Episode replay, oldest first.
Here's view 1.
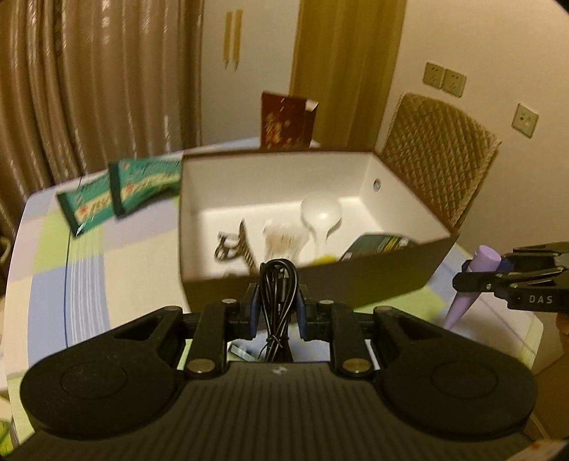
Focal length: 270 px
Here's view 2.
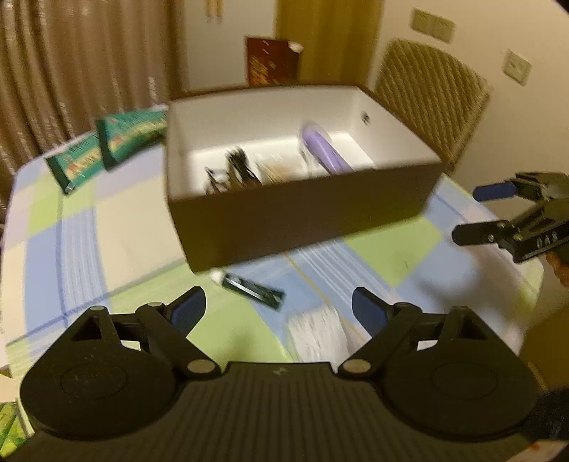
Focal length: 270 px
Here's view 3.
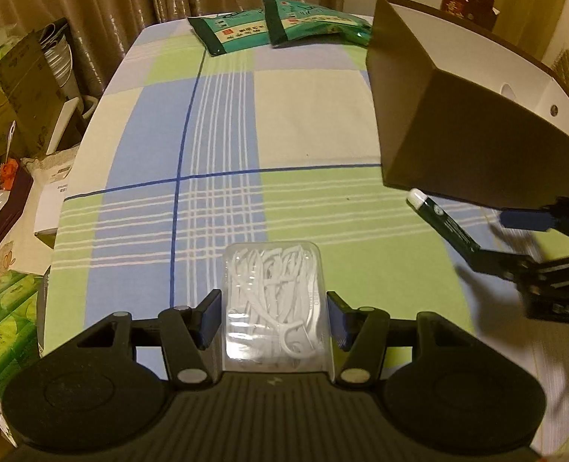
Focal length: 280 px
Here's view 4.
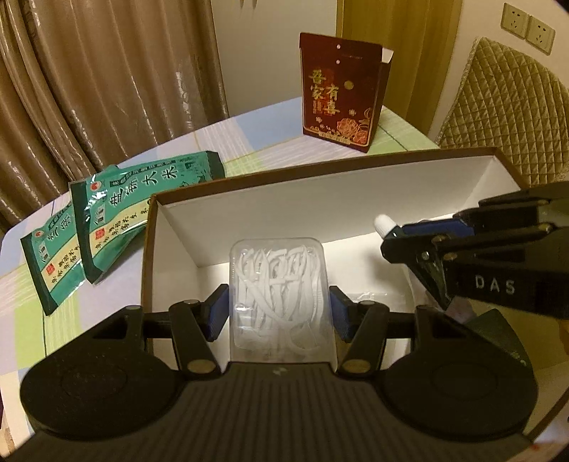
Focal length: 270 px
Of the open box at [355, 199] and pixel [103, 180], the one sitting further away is pixel [103, 180].
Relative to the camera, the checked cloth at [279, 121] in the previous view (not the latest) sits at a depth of 26.6cm.
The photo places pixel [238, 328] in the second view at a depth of 25.5cm.
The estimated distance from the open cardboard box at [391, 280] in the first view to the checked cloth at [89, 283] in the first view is 41.8cm.
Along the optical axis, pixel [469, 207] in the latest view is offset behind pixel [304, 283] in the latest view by 13.2cm.
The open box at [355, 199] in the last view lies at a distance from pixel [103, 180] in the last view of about 31.9cm.
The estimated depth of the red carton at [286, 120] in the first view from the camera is 54.4cm.
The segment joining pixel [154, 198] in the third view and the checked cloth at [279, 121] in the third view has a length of 14.3cm.
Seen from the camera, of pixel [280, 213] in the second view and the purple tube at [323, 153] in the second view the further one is the purple tube at [323, 153] in the second view.
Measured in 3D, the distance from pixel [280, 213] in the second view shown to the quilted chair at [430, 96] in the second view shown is 83.9cm.
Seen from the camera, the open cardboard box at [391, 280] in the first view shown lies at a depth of 30.7cm.
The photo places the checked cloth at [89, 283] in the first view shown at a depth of 30.6cm.
